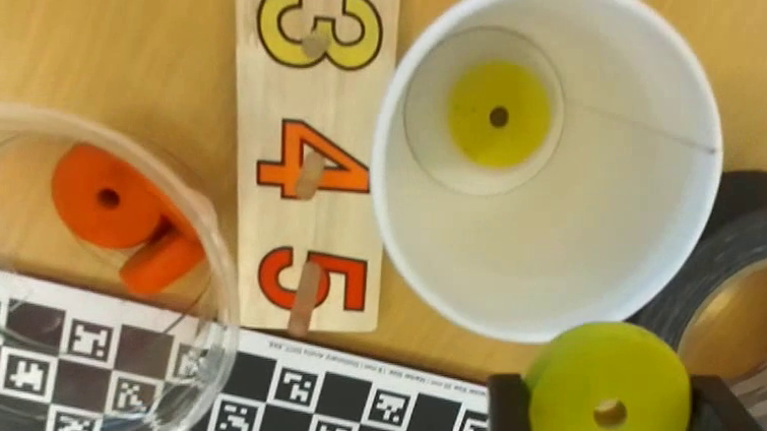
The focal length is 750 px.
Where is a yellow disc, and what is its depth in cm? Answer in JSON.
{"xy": [475, 135], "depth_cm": 27.6}
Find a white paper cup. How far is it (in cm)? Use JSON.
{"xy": [622, 185], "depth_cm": 23.2}
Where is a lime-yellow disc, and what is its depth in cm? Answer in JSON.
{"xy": [609, 369], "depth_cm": 16.5}
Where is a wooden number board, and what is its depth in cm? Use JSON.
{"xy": [327, 227], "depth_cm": 27.8}
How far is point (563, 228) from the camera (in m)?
0.245
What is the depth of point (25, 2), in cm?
24.6
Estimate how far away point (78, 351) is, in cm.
28.8
